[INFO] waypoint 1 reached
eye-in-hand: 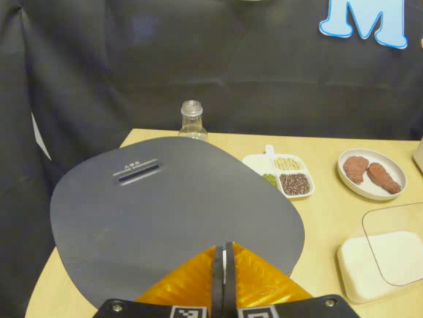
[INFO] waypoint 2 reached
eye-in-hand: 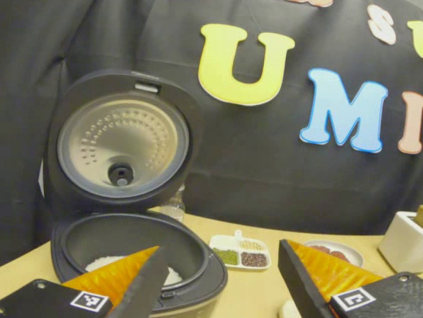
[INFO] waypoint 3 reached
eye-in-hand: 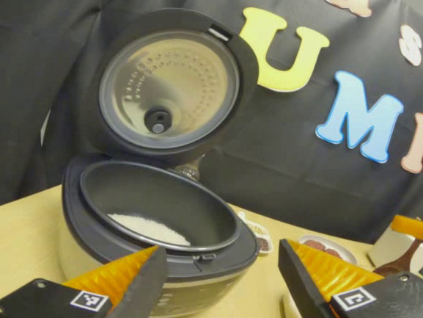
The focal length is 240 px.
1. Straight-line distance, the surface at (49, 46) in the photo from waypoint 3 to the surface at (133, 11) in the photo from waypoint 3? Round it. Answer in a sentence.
It comes to 36 centimetres.
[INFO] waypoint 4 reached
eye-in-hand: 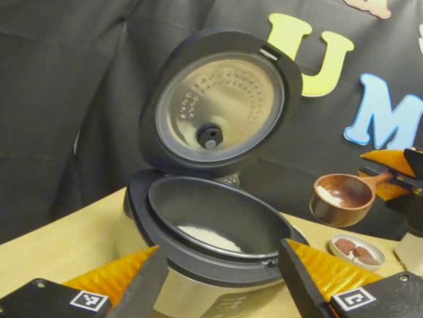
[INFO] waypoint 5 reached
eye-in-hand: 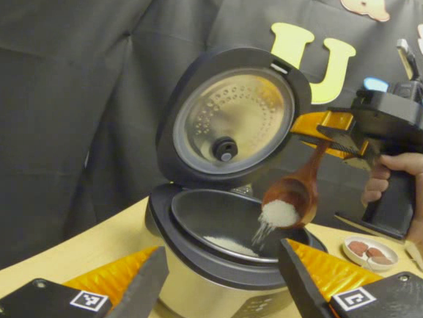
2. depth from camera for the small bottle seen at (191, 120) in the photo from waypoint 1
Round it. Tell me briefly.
49 centimetres from the camera.
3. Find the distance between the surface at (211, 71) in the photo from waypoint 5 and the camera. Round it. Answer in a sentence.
It's roughly 29 centimetres from the lens.
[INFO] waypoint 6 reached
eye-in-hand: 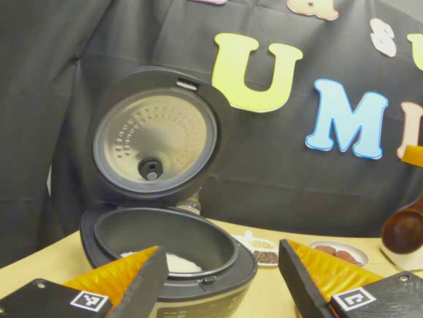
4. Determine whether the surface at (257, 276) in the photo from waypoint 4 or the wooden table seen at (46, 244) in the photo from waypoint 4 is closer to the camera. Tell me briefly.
Closer: the surface at (257, 276) in the photo from waypoint 4
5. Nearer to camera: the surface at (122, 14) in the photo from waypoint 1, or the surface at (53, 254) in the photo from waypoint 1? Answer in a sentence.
The surface at (53, 254) in the photo from waypoint 1 is nearer the lens.
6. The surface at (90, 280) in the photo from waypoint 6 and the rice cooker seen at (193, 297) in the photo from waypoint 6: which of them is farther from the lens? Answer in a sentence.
The rice cooker seen at (193, 297) in the photo from waypoint 6 is further away.
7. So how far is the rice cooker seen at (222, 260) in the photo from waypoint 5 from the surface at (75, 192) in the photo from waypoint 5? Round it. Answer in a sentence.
It comes to 73 centimetres.
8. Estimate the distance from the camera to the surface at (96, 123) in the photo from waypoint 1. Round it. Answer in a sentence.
The surface at (96, 123) in the photo from waypoint 1 sits about 72 centimetres away.
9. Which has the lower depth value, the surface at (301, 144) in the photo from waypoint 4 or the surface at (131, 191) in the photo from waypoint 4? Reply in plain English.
Going with the surface at (131, 191) in the photo from waypoint 4.
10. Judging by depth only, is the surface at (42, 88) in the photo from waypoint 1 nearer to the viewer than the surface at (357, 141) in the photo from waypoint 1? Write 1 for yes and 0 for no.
1
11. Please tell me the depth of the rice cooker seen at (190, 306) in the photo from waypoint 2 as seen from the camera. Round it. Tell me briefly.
Roughly 22 centimetres.
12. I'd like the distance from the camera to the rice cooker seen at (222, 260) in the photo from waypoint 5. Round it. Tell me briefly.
Looks like 23 centimetres.
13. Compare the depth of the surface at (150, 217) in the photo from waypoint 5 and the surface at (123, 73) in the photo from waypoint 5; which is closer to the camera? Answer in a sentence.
The surface at (150, 217) in the photo from waypoint 5 is in front.
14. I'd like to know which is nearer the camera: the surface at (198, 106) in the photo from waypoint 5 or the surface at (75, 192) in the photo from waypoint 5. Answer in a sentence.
The surface at (198, 106) in the photo from waypoint 5 is nearer the lens.
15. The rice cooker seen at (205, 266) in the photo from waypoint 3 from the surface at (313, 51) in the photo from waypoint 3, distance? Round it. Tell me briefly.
Approximately 91 centimetres.
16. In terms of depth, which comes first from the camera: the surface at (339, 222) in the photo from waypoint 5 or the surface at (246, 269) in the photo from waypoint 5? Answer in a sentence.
The surface at (246, 269) in the photo from waypoint 5 sits closer.
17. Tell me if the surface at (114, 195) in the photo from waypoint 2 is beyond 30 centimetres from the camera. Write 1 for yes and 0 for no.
1
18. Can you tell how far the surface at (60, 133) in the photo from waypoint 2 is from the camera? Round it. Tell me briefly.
29 centimetres, roughly.
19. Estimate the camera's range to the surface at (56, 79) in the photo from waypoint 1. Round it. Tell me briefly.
Roughly 59 centimetres from the viewpoint.
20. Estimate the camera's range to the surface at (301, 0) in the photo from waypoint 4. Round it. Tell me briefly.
Looks like 72 centimetres.
